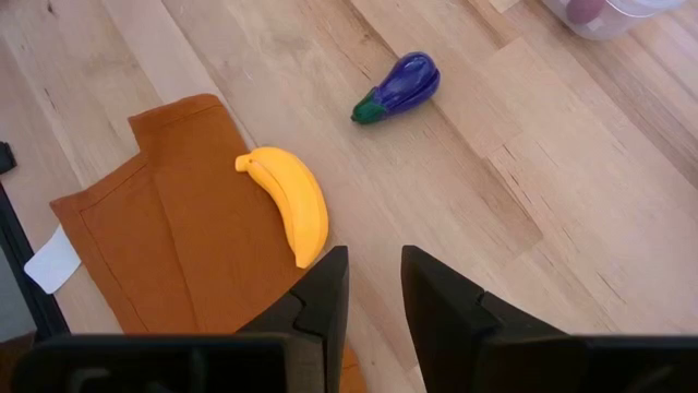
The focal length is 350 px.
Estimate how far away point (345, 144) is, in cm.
28.5
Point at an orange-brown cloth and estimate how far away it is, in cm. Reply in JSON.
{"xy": [163, 262], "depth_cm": 27.3}
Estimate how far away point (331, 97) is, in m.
0.294
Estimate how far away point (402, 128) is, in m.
0.284
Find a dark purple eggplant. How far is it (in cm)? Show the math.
Position in the image: (399, 86)
Endpoints: (369, 123), (432, 61)
Size in pixels = √((432 - 369)² + (123 - 61)²) = 88 px
Real size ≈ 6.6 cm
Distance from the camera = focal length × real size / size in pixels = 350 × 6.6 / 88 = 26.2 cm
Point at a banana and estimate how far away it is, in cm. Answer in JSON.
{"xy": [292, 202], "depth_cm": 25.1}
